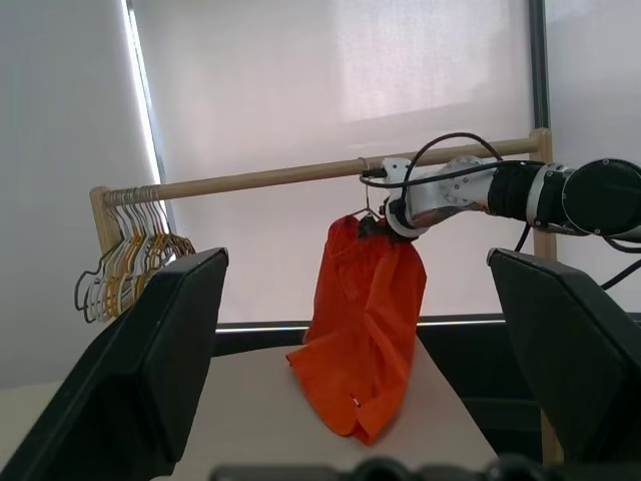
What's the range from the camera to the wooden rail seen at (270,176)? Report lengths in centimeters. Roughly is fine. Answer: About 75 cm
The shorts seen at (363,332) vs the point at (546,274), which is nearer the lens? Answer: The point at (546,274)
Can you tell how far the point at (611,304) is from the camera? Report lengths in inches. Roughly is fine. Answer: About 3 in
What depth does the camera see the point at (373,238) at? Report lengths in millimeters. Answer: About 607 mm
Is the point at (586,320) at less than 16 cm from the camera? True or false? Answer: True
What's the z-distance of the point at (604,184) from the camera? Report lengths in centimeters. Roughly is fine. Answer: About 33 cm
